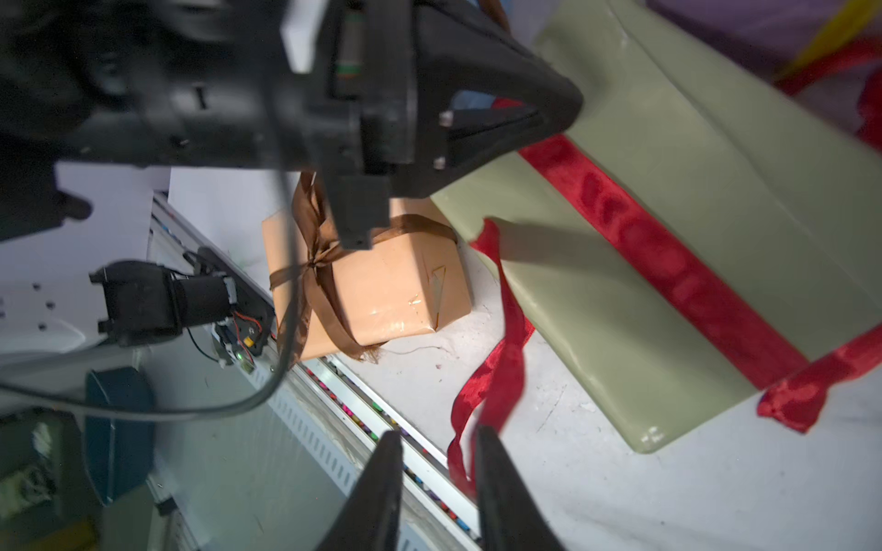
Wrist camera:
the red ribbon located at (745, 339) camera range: 12 centimeters.
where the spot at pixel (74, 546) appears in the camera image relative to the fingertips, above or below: Below.
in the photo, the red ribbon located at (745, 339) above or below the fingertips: Above.
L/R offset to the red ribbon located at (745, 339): Right: 12 centimeters.
